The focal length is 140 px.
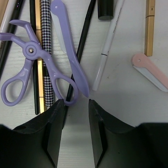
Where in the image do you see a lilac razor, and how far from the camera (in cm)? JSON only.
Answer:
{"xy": [70, 52], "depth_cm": 14.5}

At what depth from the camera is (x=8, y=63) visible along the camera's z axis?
15.3 centimetres

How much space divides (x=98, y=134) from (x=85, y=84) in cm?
6.7

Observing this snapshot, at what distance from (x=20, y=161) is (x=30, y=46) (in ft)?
0.36

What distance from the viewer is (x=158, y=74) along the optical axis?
0.493ft

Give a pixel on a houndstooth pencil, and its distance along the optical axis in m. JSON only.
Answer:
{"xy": [46, 35], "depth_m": 0.142}

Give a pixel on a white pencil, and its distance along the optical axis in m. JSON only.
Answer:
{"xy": [106, 52], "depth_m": 0.149}

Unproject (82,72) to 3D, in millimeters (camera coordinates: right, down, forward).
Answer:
(-1, -12, 147)

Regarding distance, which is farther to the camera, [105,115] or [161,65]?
[161,65]

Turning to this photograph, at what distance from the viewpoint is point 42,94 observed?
15.3cm

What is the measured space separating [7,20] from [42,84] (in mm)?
78

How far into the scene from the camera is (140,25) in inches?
5.76

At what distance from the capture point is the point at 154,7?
0.14 meters

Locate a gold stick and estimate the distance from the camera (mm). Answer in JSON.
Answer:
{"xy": [149, 28], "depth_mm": 144}

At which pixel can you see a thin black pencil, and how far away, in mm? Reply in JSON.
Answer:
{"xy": [82, 42], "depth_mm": 146}

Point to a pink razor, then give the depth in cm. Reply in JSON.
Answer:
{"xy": [157, 78], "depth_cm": 15.2}

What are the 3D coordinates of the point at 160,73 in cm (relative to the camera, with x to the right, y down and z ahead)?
(8.1, -1.1, 15.0)

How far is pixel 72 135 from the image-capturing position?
0.541ft

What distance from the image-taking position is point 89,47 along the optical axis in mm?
150

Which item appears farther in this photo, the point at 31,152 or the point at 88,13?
the point at 88,13

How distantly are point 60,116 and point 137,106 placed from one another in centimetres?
8.7

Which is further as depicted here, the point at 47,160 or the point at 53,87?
the point at 53,87

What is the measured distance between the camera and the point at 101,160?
0.08 m
